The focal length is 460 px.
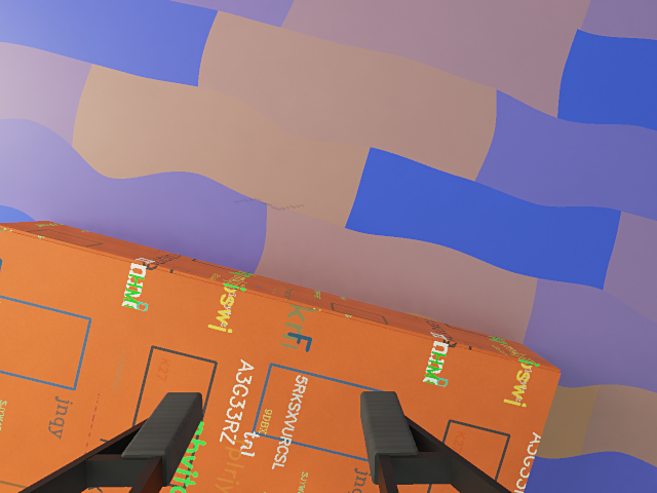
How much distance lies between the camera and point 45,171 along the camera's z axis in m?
0.181

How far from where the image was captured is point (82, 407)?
157 mm

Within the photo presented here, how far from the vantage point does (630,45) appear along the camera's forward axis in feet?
0.602

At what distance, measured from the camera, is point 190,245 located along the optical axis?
0.608 ft

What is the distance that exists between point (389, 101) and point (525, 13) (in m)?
0.063

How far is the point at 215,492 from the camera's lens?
0.161 metres

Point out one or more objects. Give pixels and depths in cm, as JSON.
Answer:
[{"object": "book", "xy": [248, 367], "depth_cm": 15.8}]

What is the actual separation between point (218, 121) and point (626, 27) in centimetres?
16.7

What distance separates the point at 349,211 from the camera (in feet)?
0.610

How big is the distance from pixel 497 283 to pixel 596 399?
6.7cm

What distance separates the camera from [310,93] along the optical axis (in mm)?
182

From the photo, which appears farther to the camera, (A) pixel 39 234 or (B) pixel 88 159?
(B) pixel 88 159

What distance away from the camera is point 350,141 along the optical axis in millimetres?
184

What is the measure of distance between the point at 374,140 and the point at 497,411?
11.1 centimetres

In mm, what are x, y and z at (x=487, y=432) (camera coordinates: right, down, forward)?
(56, 66, 162)

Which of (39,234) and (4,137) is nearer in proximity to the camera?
(39,234)

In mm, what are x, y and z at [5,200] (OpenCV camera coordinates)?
(-128, -18, 182)
